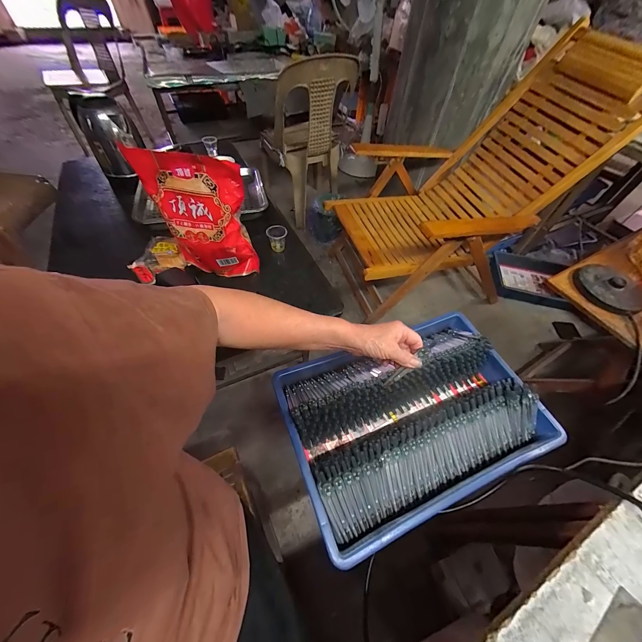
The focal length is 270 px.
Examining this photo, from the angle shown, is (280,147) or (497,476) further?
(280,147)

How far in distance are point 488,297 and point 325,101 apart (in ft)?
3.55

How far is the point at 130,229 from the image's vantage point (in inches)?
29.17

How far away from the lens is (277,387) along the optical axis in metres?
0.47

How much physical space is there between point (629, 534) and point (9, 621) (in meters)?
0.52

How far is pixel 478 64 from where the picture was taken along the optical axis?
3.086 ft

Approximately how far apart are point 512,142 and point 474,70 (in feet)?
0.93

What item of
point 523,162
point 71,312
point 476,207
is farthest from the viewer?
point 476,207

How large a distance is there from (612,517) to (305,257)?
676 mm

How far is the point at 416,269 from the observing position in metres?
1.00

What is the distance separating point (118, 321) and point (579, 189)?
1636 millimetres

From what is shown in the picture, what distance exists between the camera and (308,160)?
128.4 centimetres

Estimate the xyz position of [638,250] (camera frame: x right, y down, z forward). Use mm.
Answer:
(809, -180, 696)

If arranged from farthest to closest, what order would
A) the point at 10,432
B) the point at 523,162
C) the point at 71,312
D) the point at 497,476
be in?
the point at 523,162
the point at 497,476
the point at 71,312
the point at 10,432

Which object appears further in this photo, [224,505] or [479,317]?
[479,317]

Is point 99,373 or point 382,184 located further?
point 382,184

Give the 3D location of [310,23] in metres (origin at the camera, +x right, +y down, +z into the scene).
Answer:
(-0.065, -1.829, 1.678)

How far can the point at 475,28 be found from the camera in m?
0.86

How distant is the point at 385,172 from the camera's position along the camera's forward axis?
1.12 m

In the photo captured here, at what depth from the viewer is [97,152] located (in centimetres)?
84.1

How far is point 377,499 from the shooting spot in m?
0.40

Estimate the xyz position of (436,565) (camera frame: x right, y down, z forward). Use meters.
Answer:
(0.294, 0.623, 0.694)

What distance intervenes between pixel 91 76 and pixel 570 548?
2490 mm
